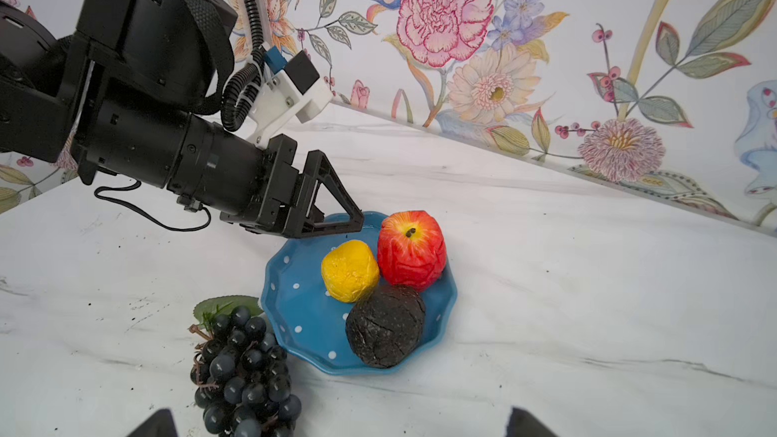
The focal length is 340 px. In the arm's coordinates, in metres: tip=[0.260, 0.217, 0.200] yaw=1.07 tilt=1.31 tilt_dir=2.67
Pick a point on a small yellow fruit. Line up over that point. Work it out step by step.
Small yellow fruit: at (349, 270)
Going straight down, the gripper lands: below the image
Offset right in the image: about -0.005 m
Offset up in the image: about 0.182 m
Image right, in the arm's axes = (cos(yaw), sin(yaw)) = (cos(1.07), sin(1.07)) = (0.480, 0.877)
Image up, in the arm's axes = (-sin(yaw), cos(yaw)) = (-0.877, 0.480)
Move = offset right * image right + offset up * image up = -0.005 * (0.480, 0.877) + 0.182 * (-0.877, 0.480) = (-0.162, 0.083) m
Target = tip + move = (0.260, 0.217) + (-0.162, 0.083) = (0.098, 0.300) m
Length of the move = sqrt((-0.162)^2 + 0.083^2) = 0.182 m
Lined up before the move (within 0.02 m)? 0.182 >= 0.02, so no
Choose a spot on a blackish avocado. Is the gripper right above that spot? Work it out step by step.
Blackish avocado: at (385, 333)
Going straight down, the gripper lands: below the image
Offset right in the image: about 0.023 m
Offset up in the image: about 0.115 m
Image right, in the arm's axes = (cos(yaw), sin(yaw)) = (cos(1.07), sin(1.07)) = (0.480, 0.877)
Image up, in the arm's axes = (-sin(yaw), cos(yaw)) = (-0.877, 0.480)
Move = offset right * image right + offset up * image up = 0.023 * (0.480, 0.877) + 0.115 * (-0.877, 0.480) = (-0.090, 0.075) m
Target = tip + move = (0.260, 0.217) + (-0.090, 0.075) = (0.170, 0.292) m
Length of the move = sqrt((-0.090)^2 + 0.075^2) = 0.117 m
Lined up (within 0.02 m)? 0.117 >= 0.02, so no
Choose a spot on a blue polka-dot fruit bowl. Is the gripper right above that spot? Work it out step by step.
Blue polka-dot fruit bowl: at (286, 289)
Going straight down, the gripper lands: below the image
Offset right in the image: about -0.074 m
Offset up in the image: about 0.202 m
Image right, in the arm's axes = (cos(yaw), sin(yaw)) = (cos(1.07), sin(1.07)) = (0.480, 0.877)
Image up, in the arm's axes = (-sin(yaw), cos(yaw)) = (-0.877, 0.480)
Move = offset right * image right + offset up * image up = -0.074 * (0.480, 0.877) + 0.202 * (-0.877, 0.480) = (-0.213, 0.032) m
Target = tip + move = (0.260, 0.217) + (-0.213, 0.032) = (0.047, 0.249) m
Length of the move = sqrt((-0.213)^2 + 0.032^2) = 0.215 m
Lined up (within 0.02 m)? 0.215 >= 0.02, so no
